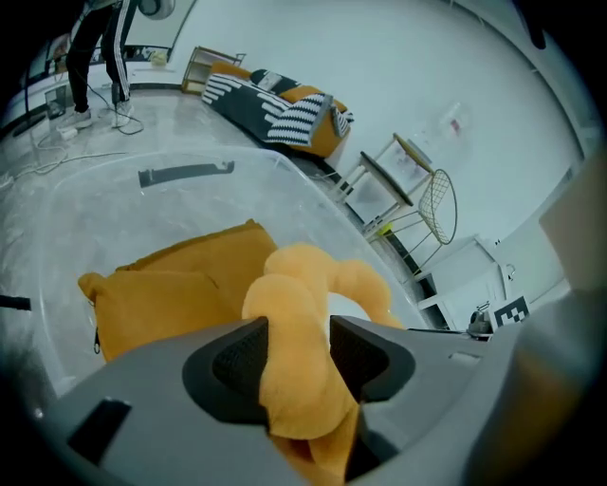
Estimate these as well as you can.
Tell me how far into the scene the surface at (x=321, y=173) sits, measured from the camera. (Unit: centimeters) 140.6 cm.
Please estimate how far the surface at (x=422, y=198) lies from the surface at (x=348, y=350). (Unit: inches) 53.2 in.
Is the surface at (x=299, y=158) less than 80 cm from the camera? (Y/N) N.
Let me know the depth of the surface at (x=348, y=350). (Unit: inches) 2.9 in.
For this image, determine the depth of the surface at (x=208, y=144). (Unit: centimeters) 65.7 cm.
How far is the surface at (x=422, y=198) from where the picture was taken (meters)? 0.940 m.
